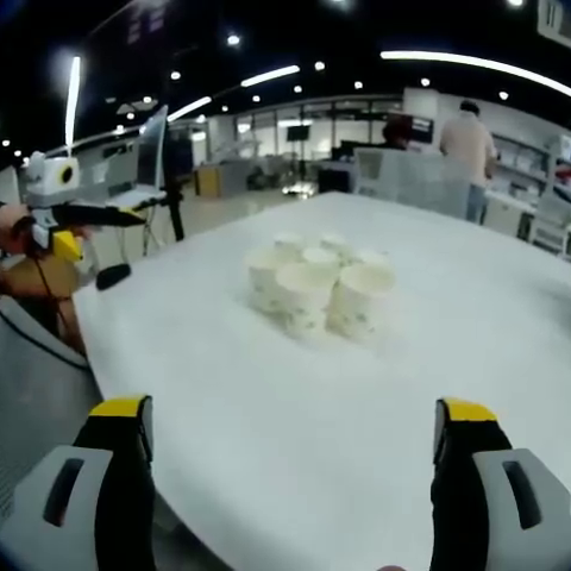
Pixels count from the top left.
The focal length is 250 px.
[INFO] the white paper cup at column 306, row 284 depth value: 29 cm
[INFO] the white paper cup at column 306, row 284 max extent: 10 cm
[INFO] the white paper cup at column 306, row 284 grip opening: 6 cm
